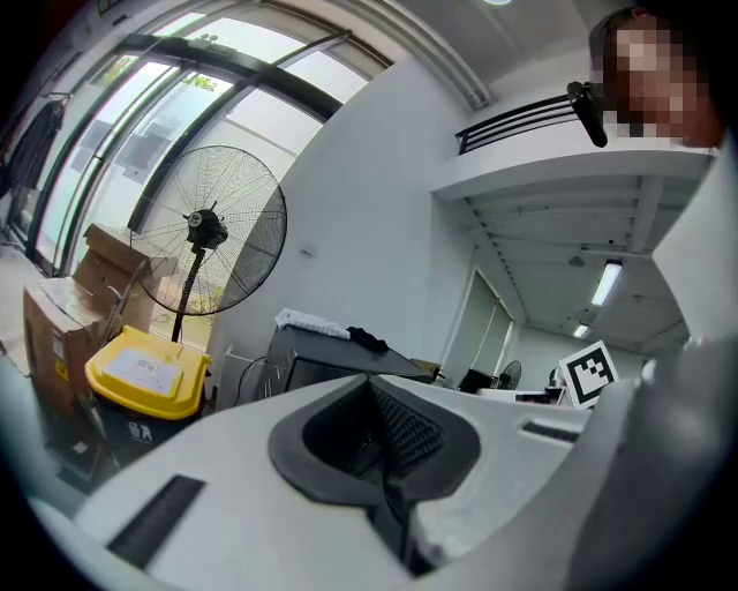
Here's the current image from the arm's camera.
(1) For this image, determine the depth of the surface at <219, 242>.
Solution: About 0.67 m.
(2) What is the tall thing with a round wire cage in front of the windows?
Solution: It is a large black standing fan.
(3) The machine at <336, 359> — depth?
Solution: About 0.45 m.
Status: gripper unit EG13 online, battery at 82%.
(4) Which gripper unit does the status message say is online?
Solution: Unit EG13
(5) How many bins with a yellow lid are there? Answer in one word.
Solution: One
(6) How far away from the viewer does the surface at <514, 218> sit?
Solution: About 1.56 m.
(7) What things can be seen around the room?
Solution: Cardboard boxes, a lidded bin, a fan, windows, a railing, ceiling lights and a black-and-white marker.
